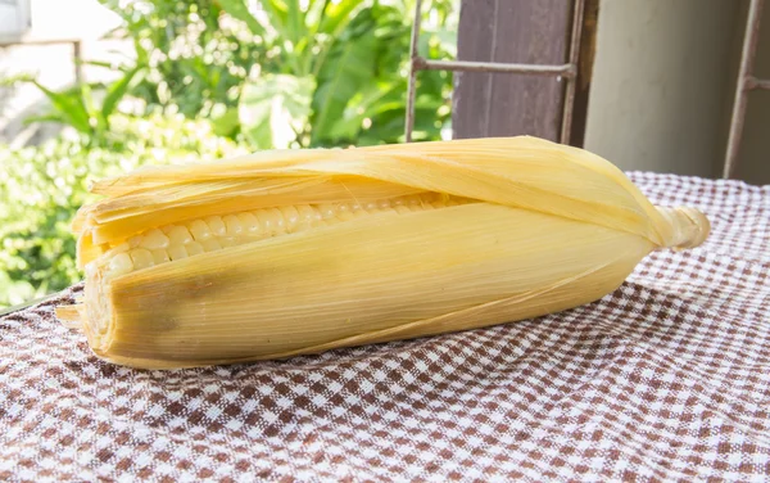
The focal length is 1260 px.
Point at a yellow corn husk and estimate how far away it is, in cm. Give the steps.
Pixel: (353, 245)
Edge pixels: (86, 276), (702, 215)
Size in the image = √((702 − 86)² + (276 − 215)²) = 619 px
Real size ≈ 22.0 cm
Distance = focal length × real size ÷ size in the image = 1260 × 22.0 ÷ 619 = 44.8 cm
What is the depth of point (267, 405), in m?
0.43
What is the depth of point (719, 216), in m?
0.56
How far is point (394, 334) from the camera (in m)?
0.46
